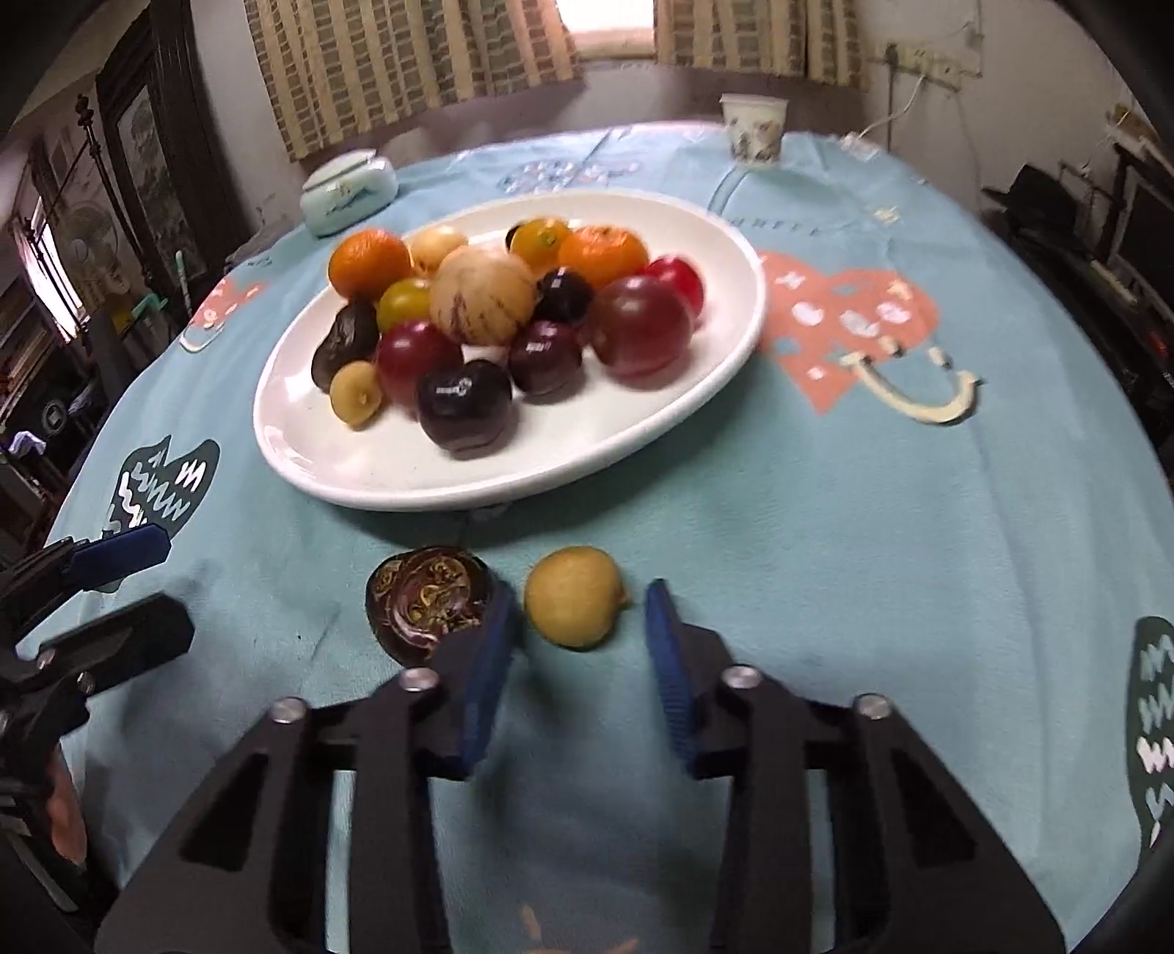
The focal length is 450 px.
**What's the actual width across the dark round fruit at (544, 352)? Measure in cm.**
2.8 centimeters

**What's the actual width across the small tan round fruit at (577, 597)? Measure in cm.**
2.6 centimeters

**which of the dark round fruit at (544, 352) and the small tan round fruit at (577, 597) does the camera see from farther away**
the dark round fruit

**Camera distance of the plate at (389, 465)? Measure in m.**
0.171 meters

